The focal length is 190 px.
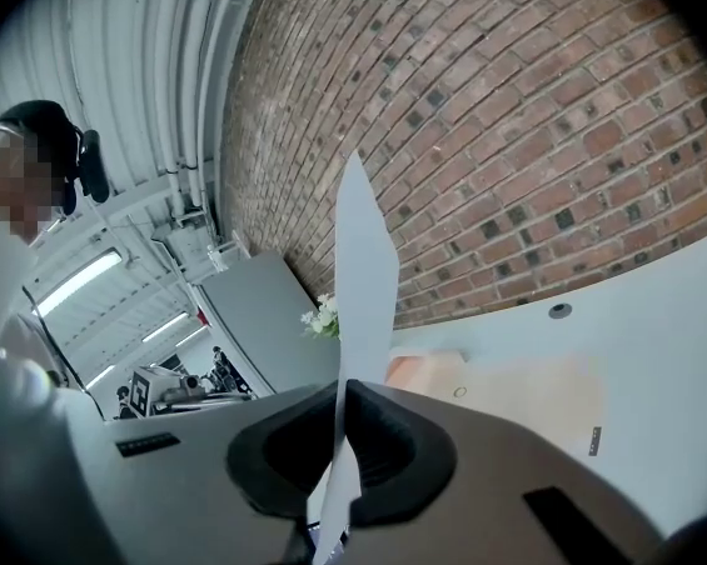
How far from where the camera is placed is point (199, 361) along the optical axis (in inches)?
141.11

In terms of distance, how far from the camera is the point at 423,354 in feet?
1.554

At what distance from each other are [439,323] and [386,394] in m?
0.673

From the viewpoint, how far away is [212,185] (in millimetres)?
1658

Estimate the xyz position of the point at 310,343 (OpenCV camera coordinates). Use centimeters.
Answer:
(-25.1, 35.8, 106.4)

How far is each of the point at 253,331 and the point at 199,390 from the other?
75.3cm

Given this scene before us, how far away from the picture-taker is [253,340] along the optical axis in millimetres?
893

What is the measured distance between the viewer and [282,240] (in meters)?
1.191

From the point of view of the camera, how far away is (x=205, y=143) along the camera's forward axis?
118.4 centimetres

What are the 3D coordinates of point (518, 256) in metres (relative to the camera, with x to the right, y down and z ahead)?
(0.433, -0.072, 0.406)

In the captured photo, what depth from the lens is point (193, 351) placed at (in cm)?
358.5

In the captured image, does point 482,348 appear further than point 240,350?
No

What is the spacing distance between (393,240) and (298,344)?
2.526 feet

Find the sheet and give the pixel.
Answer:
(368,264)

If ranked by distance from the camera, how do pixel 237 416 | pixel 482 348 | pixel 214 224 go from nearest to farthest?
pixel 237 416 → pixel 482 348 → pixel 214 224

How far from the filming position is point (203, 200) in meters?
1.495

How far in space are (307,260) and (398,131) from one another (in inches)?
32.26

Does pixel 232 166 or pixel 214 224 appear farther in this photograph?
pixel 214 224
